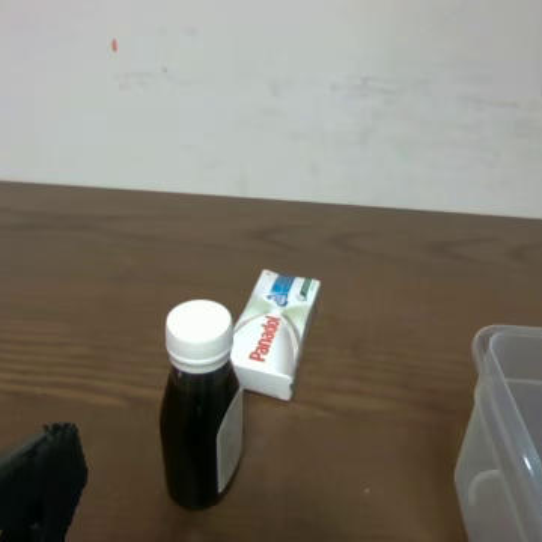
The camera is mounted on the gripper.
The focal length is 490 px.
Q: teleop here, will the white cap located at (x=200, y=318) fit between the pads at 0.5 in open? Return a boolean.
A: False
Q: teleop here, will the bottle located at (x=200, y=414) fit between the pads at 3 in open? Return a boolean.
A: True
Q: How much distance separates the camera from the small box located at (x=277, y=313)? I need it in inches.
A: 14.5 in.
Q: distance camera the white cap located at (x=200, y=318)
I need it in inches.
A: 8.7 in.
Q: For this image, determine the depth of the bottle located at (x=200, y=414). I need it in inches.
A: 8.8 in.
